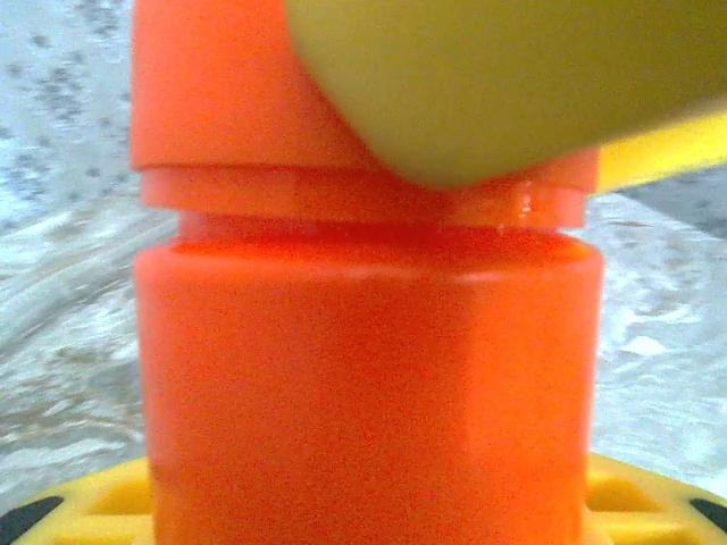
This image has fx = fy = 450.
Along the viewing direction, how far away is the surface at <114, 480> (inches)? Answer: It's about 2.6 inches away.
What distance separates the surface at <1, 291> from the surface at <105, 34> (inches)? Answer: Straight line: 9.9 inches.
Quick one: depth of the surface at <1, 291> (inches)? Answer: About 14.5 inches from the camera.
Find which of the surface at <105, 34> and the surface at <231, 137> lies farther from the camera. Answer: I'd go with the surface at <105, 34>.
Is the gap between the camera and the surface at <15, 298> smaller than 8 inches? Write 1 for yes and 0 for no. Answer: 0
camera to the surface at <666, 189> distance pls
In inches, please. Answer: 23.0 inches, roughly.
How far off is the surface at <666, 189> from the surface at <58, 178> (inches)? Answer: roughly 28.4 inches
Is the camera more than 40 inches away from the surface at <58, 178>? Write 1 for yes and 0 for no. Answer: 0
